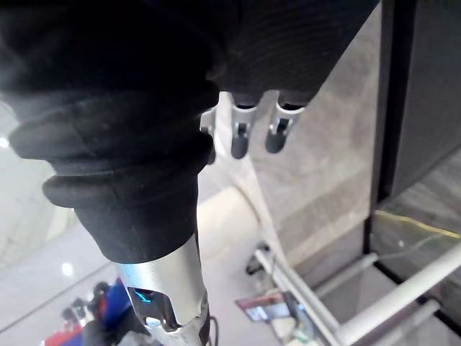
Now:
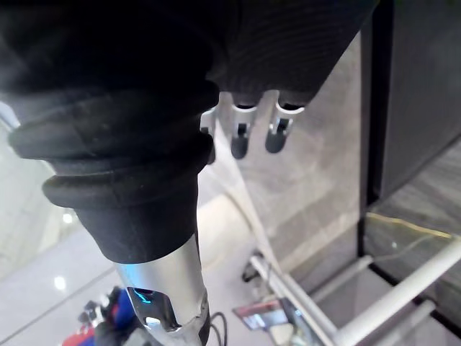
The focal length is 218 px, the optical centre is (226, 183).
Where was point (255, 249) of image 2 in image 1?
[261, 242]
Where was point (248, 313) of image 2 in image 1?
[251, 305]
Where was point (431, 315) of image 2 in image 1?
[435, 315]
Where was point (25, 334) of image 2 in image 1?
[33, 318]
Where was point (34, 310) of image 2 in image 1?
[43, 295]
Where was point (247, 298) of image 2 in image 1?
[250, 291]
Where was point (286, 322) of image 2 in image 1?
[288, 316]
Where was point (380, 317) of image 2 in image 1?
[383, 315]
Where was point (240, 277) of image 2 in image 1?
[244, 269]
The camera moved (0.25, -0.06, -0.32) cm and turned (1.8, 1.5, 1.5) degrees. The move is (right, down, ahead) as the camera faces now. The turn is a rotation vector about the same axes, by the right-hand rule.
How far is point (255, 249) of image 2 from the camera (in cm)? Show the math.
In image 1: (261, 242)
Lens distortion: small
Corrected for the turn = (261, 242) rotated by (-1.8, -1.5, -1.5) degrees = (257, 248)
Disparity in x = 257 - 255 = 2 px, too small to triangulate
Depth by eye: about 103.7 cm
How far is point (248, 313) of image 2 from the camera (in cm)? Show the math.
In image 1: (251, 305)
Lens distortion: small
Corrected for the turn = (251, 305) rotated by (-1.8, -1.5, -1.5) degrees = (249, 313)
Disparity in x = 249 - 248 = 1 px, too small to triangulate
Depth by eye: about 95.0 cm
